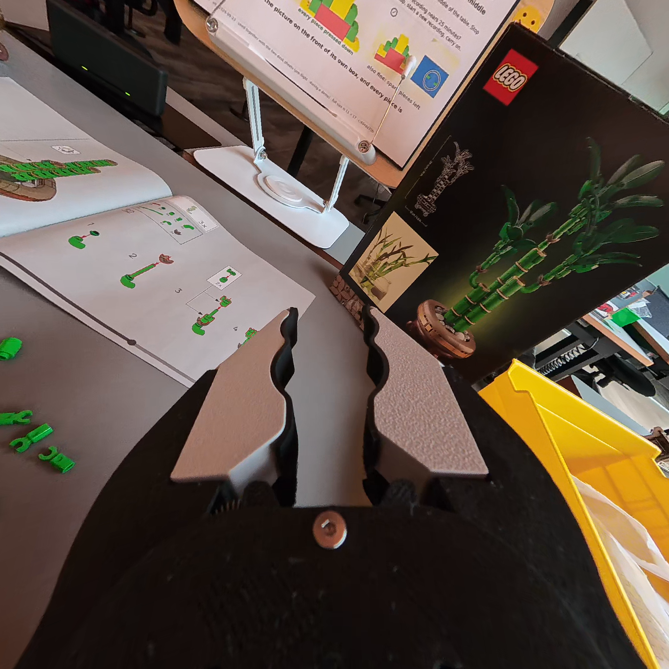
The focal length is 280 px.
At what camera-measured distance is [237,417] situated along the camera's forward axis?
0.251ft

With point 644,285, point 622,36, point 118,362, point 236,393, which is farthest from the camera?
point 622,36

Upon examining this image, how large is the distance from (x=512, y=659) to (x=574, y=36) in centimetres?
448.3

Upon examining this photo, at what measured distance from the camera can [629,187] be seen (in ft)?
0.61

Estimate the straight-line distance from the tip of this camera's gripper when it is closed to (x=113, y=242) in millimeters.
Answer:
200

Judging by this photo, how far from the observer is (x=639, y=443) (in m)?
0.29

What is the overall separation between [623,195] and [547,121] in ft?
0.24

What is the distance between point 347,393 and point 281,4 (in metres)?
0.39

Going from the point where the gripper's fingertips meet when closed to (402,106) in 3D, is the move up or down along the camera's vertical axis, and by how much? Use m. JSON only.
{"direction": "up", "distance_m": 0.227}

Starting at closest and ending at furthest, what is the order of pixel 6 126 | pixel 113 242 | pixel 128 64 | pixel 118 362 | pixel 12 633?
pixel 12 633, pixel 118 362, pixel 113 242, pixel 6 126, pixel 128 64

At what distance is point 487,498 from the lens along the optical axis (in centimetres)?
5.9

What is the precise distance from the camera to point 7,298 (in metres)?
0.17

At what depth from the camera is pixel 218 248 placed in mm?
293

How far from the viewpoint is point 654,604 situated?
17.0cm

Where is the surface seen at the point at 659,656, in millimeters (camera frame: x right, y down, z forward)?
(173, 172, 149)

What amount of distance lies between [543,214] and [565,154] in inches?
1.54

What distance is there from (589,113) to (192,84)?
3.54 m

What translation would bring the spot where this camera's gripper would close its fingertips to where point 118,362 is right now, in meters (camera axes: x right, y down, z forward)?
(-0.137, 0.031, 0.027)

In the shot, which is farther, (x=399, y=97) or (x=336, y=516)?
(x=399, y=97)

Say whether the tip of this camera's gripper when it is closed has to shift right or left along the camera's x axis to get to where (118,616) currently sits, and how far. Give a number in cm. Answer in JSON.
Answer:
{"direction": "left", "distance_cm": 3.0}

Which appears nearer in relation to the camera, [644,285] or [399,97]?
[399,97]

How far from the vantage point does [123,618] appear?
0.134 ft

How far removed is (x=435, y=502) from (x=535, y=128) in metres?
0.26

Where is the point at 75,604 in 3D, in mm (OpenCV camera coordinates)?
(-41, 43, 45)

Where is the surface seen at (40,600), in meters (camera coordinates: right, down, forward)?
(-0.118, 0.106, 0.112)

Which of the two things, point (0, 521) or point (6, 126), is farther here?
point (6, 126)

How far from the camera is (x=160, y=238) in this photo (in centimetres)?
25.5
